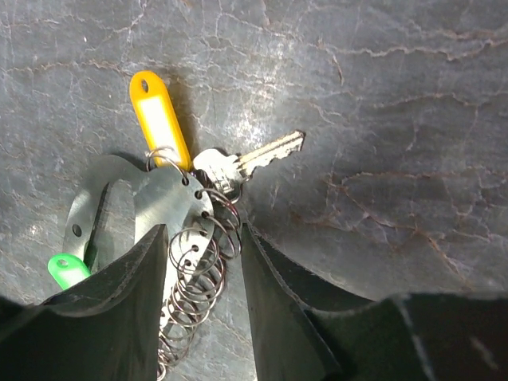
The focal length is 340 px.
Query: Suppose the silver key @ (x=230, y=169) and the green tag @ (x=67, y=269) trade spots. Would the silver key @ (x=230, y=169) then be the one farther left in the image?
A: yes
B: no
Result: A
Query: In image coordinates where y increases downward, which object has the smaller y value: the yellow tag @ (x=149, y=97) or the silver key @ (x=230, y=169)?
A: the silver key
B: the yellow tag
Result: B
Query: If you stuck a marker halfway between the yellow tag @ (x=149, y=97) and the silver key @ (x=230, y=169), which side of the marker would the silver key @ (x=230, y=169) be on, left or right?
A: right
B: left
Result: A
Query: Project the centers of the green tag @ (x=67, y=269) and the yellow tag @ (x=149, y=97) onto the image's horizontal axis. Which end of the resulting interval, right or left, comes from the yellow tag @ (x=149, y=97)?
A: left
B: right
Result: B
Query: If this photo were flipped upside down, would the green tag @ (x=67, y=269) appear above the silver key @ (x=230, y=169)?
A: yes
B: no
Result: A
